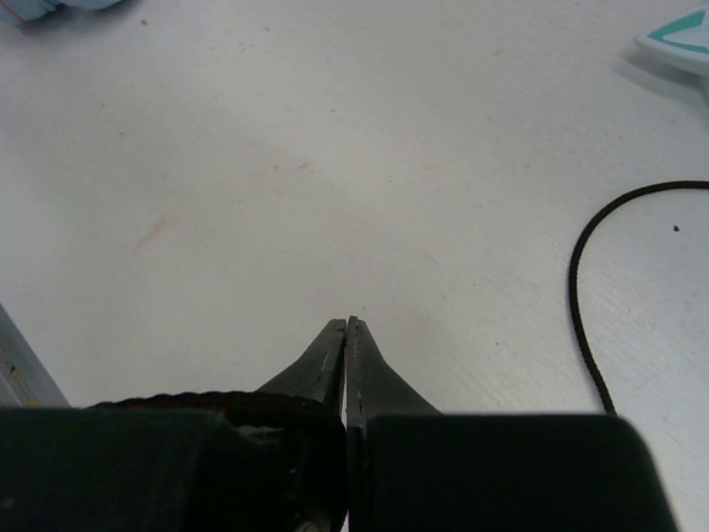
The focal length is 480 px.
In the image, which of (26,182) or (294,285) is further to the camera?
(26,182)

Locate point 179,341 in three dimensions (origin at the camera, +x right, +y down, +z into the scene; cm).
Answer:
(-10.5, 4.5, 28.7)

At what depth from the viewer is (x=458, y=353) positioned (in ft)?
0.844

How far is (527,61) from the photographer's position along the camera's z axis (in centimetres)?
31.6

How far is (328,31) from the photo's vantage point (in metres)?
0.353

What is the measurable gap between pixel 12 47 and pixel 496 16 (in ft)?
1.270

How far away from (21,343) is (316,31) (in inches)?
11.51

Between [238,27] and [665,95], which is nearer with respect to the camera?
[665,95]

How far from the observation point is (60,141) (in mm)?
360

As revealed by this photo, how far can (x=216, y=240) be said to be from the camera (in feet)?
1.009

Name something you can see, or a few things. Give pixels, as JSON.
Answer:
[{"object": "cable", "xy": [158, 402]}]

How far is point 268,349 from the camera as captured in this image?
0.276 metres

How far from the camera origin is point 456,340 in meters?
0.260

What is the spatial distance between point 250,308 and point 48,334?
0.440ft

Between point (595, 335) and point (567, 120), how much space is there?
135 mm

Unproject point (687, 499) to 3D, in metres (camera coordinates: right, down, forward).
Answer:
(0.156, 0.109, 0.215)

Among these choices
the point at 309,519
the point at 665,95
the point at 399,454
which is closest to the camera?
the point at 399,454

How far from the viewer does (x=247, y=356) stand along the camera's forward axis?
277 millimetres
